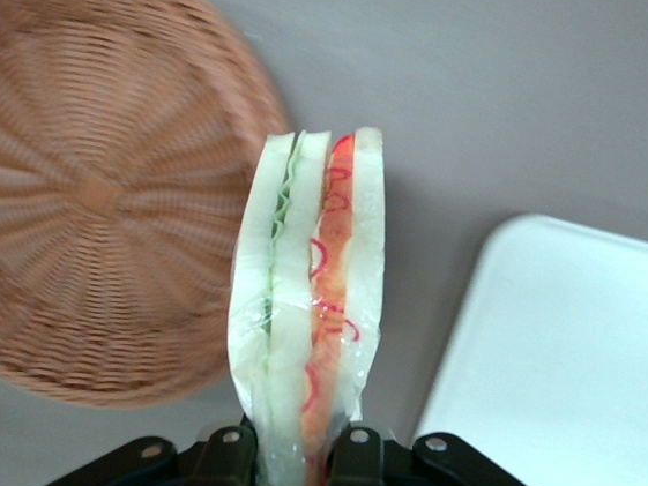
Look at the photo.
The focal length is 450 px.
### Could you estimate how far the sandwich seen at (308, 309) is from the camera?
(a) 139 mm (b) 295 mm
(a) 139 mm

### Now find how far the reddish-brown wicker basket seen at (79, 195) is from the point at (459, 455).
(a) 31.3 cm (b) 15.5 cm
(a) 31.3 cm

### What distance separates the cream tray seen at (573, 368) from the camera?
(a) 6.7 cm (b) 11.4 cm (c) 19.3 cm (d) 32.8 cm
(d) 32.8 cm

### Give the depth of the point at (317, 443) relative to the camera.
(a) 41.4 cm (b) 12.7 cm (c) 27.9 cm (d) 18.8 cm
(b) 12.7 cm

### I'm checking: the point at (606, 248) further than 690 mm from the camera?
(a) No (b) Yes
(a) No

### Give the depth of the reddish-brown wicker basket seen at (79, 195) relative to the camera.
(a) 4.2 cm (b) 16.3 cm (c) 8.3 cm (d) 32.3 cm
(d) 32.3 cm

